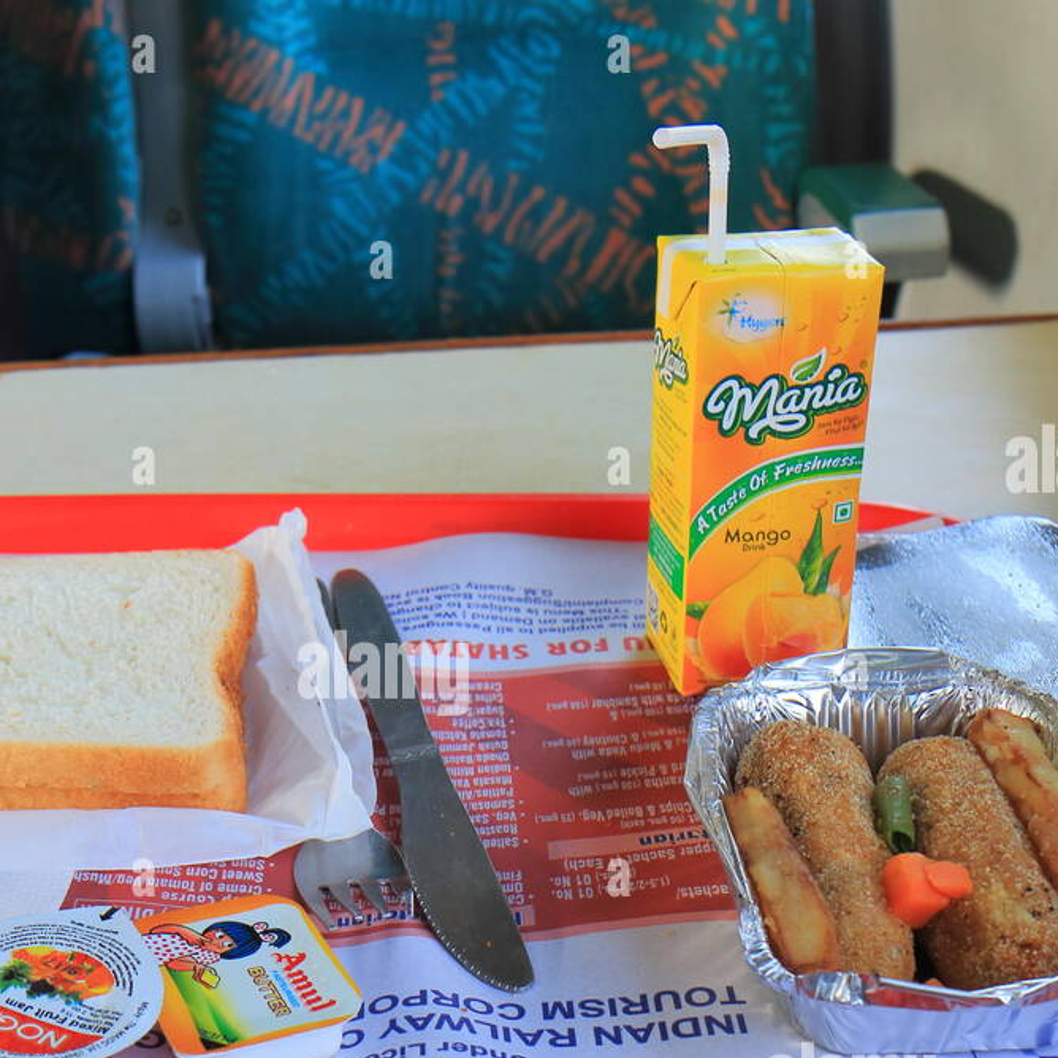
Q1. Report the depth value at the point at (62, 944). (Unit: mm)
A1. 471 millimetres

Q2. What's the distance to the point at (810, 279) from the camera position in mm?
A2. 512 millimetres

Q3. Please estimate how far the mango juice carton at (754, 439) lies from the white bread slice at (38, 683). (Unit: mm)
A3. 194 millimetres

